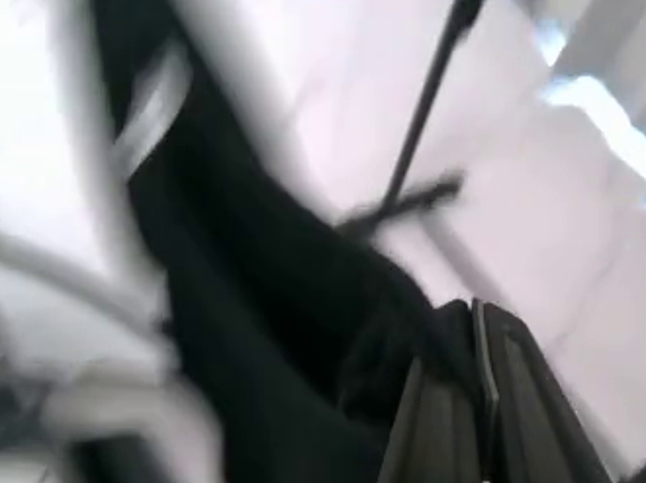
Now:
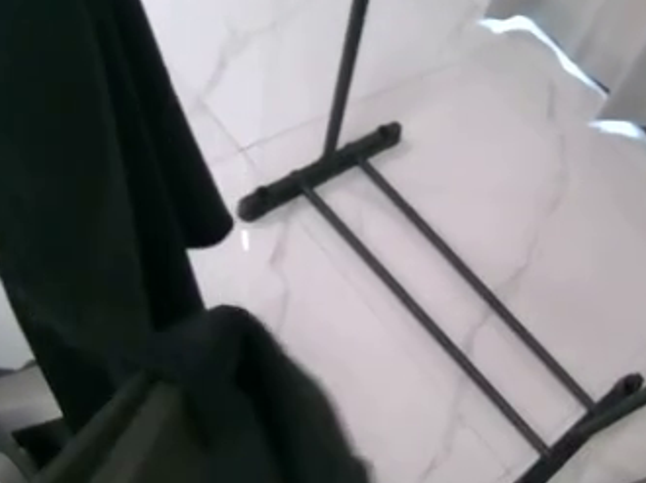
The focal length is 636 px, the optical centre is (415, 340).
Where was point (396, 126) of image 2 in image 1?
[459, 175]
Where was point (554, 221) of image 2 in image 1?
[606, 286]
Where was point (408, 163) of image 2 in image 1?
[466, 214]
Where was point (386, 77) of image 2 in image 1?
[454, 129]
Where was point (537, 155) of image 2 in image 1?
[594, 219]
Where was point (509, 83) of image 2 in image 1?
[573, 146]
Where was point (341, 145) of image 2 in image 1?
[403, 191]
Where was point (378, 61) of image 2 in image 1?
[448, 114]
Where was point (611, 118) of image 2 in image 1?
out of view
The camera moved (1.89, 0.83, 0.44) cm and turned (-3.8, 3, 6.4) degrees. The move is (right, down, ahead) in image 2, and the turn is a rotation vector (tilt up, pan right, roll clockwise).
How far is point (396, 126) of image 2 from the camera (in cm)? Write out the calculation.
Match in image 1: (459, 175)
Lens distortion: small
Corrected for the turn = (459, 175) rotated by (3.8, -3, -6.4) degrees = (405, 127)
Disparity in x = 405 - 396 = 9 px, too small to triangulate
Estimated depth ~ 133.9 cm
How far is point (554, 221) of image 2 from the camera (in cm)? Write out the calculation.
Match in image 1: (606, 286)
Lens distortion: small
Corrected for the turn = (606, 286) rotated by (3.8, -3, -6.4) degrees = (562, 225)
Disparity in x = 562 - 554 = 8 px, too small to triangulate
Estimated depth ~ 140.1 cm
